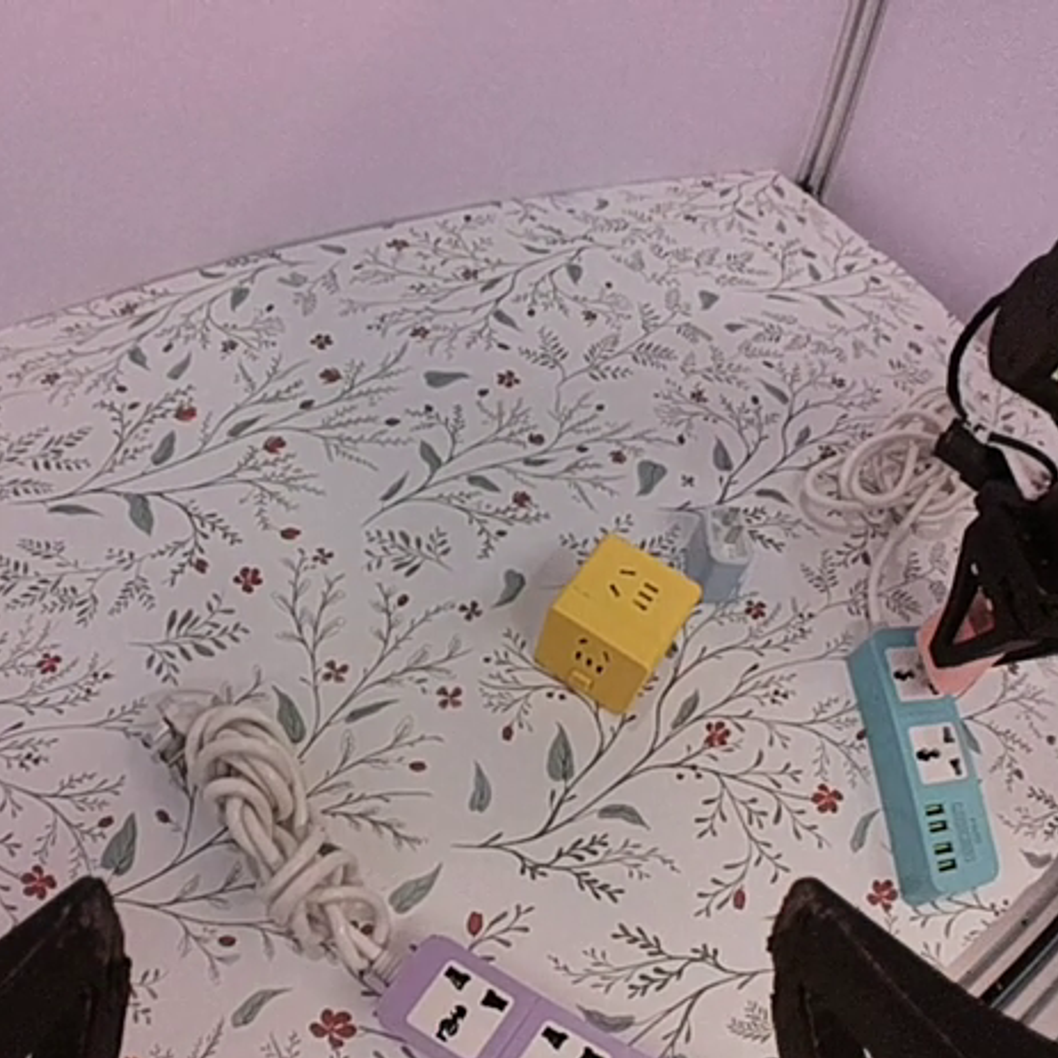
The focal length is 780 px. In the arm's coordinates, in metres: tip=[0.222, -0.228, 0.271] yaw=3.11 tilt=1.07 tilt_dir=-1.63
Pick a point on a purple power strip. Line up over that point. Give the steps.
Purple power strip: at (476, 1022)
Going straight down, the gripper lands at: (409, 1004)
Offset right in the picture ~ 0.027 m
Offset up in the picture ~ -0.007 m
Picture right, in the arm's axes = (cos(yaw), sin(yaw)) = (cos(3.11), sin(3.11)) = (-1.000, 0.032)
Picture up, in the arm's axes = (-sin(yaw), cos(yaw)) = (-0.032, -1.000)
Move = offset right * picture right + offset up * picture up = 0.027 * (-1.000, 0.032) + (-0.007) * (-0.032, -1.000) = (-0.027, 0.008) m
Goal = tip + move = (0.222, -0.228) + (-0.027, 0.008) = (0.195, -0.220) m
Length of the move = sqrt((-0.027)**2 + 0.008**2) = 0.028 m
Lined up before the move (within 0.02 m)? 0.028 >= 0.02, so no
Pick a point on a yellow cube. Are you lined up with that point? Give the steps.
Yellow cube: at (613, 627)
Going straight down, the gripper lands at: (409, 1004)
Offset right in the picture ~ 0.092 m
Offset up in the picture ~ 0.171 m
Picture right, in the arm's axes = (cos(yaw), sin(yaw)) = (cos(3.11), sin(3.11)) = (-1.000, 0.032)
Picture up, in the arm's axes = (-sin(yaw), cos(yaw)) = (-0.032, -1.000)
Move = offset right * picture right + offset up * picture up = 0.092 * (-1.000, 0.032) + 0.171 * (-0.032, -1.000) = (-0.097, -0.168) m
Goal = tip + move = (0.222, -0.228) + (-0.097, -0.168) = (0.125, -0.396) m
Length of the move = sqrt((-0.097)**2 + (-0.168)**2) = 0.194 m
Lined up (within 0.02 m)? 0.194 >= 0.02, so no
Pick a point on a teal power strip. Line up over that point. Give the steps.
Teal power strip: at (942, 844)
Going straight down, the gripper lands at: (409, 1004)
Offset right in the picture ~ 0.272 m
Offset up in the picture ~ 0.056 m
Picture right, in the arm's axes = (cos(yaw), sin(yaw)) = (cos(3.11), sin(3.11)) = (-1.000, 0.032)
Picture up, in the arm's axes = (-sin(yaw), cos(yaw)) = (-0.032, -1.000)
Move = offset right * picture right + offset up * picture up = 0.272 * (-1.000, 0.032) + 0.056 * (-0.032, -1.000) = (-0.274, -0.047) m
Goal = tip + move = (0.222, -0.228) + (-0.274, -0.047) = (-0.052, -0.275) m
Length of the move = sqrt((-0.274)**2 + (-0.047)**2) = 0.278 m
Lined up before the move (within 0.02 m)? 0.278 >= 0.02, so no
